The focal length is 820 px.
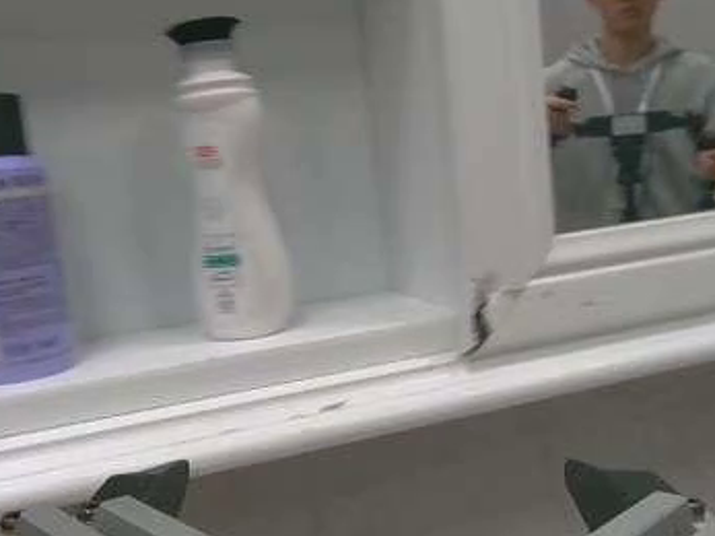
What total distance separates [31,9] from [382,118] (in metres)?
0.19

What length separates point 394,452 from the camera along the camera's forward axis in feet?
1.61

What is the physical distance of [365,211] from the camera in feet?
1.53

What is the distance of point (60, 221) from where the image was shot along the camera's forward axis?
0.41 m

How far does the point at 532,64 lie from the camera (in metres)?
0.37

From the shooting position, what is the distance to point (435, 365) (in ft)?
1.23

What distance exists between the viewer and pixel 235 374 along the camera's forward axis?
1.161 ft

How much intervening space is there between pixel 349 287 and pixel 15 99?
0.20 meters

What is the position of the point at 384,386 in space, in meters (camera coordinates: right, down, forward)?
(0.012, 0.053, 0.362)

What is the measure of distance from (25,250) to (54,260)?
1.5 centimetres

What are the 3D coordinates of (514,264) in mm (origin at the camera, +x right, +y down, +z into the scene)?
(72, -1, 376)

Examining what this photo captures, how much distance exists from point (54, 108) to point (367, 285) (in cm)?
19.4

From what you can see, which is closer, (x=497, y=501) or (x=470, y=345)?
(x=470, y=345)

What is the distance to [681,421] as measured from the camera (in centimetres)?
56.2

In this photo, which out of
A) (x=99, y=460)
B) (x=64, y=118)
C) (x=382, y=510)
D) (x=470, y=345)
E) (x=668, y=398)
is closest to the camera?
(x=99, y=460)

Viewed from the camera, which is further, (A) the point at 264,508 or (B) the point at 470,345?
(A) the point at 264,508

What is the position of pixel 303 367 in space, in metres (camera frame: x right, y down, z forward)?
(-0.024, 0.045, 0.364)

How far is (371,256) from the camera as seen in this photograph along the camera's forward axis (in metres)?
0.47

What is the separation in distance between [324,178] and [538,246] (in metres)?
0.13

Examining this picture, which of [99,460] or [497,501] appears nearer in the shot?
[99,460]

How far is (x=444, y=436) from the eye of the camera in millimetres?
500

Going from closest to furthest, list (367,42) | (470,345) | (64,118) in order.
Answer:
(470,345), (64,118), (367,42)

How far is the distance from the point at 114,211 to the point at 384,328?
0.512ft
